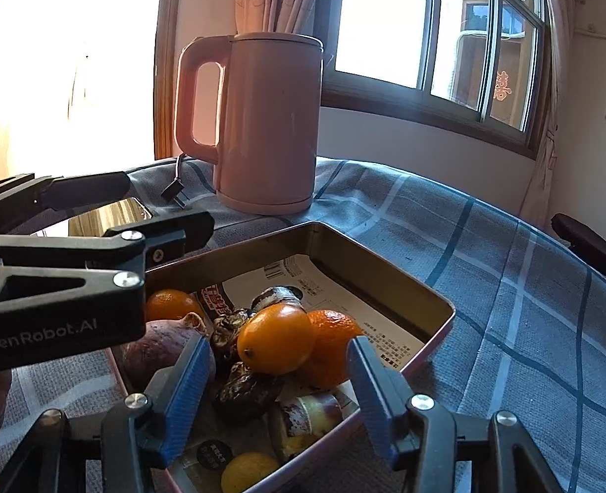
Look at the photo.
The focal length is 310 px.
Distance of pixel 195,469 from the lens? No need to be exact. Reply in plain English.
The range from the camera to pixel 195,469 is 116mm.
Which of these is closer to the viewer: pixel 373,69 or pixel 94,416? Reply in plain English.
For pixel 373,69 versus pixel 94,416, closer to the camera is pixel 94,416.
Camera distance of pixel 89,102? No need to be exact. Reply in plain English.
Seen from the camera, pixel 89,102 lies at a depth of 810mm.
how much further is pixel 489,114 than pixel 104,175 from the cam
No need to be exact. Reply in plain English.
The camera's distance to pixel 489,114 is greater than its distance to pixel 104,175 by 1325mm.
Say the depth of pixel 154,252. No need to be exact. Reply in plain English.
The distance from the camera to pixel 154,252 comes out to 101mm.
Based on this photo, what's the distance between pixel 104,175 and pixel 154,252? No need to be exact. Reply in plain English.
Between pixel 104,175 and pixel 154,252, the distance is 91mm.
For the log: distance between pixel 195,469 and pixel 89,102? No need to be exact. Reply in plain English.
Measured in 3D, the distance from pixel 195,469 to pixel 89,102 is 1186mm.
